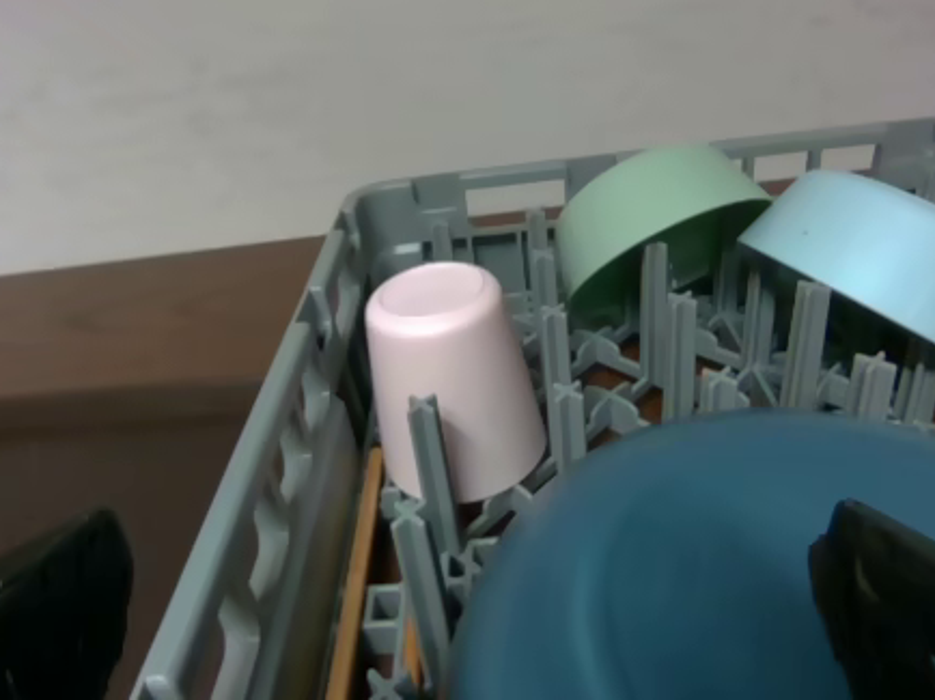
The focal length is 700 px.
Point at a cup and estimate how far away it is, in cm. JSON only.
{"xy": [447, 354], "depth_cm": 26.7}
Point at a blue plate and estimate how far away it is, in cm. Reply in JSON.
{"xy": [643, 599], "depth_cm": 15.5}
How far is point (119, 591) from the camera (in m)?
0.09
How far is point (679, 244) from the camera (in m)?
0.40
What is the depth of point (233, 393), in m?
0.42
